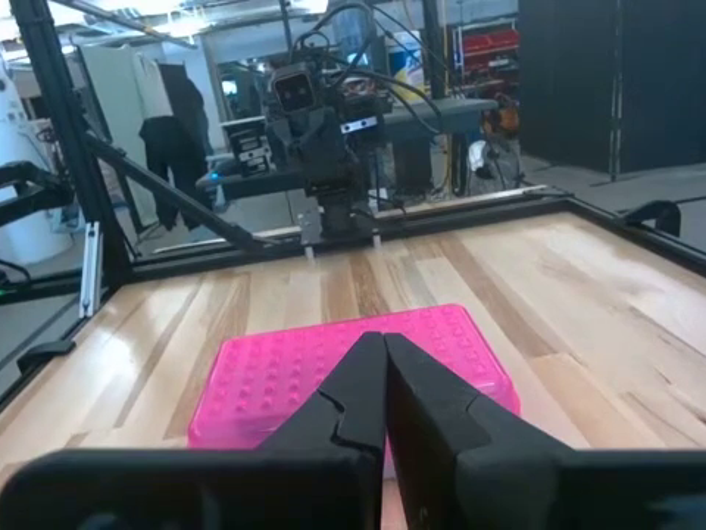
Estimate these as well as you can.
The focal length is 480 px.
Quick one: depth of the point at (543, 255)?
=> Along the camera's viewing axis, the point at (543, 255) is 0.619 m out.
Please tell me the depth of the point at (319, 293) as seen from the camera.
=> The range from the camera to the point at (319, 293) is 0.610 m.
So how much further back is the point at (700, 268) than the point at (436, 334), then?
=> The extra depth of the point at (700, 268) over the point at (436, 334) is 0.149 m.
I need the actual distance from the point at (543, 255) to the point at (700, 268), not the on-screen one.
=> The Euclidean distance from the point at (543, 255) to the point at (700, 268) measures 0.164 m.
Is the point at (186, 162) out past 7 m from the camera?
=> no
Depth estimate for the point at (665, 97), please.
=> Measured from the camera, the point at (665, 97) is 3.670 m away.
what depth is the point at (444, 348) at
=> Along the camera's viewing axis, the point at (444, 348) is 0.344 m out.
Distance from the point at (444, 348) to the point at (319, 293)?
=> The vector from the point at (319, 293) to the point at (444, 348) has a length of 0.288 m.
